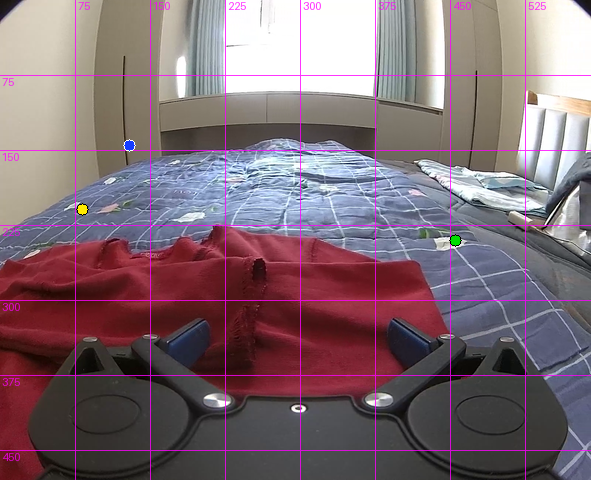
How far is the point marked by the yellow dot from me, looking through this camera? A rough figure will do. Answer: I'd say 18 inches.
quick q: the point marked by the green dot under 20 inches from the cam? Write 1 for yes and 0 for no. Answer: 1
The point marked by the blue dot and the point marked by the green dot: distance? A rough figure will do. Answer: It comes to 76 inches.
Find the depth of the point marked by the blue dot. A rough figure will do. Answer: Somewhere near 59 inches.
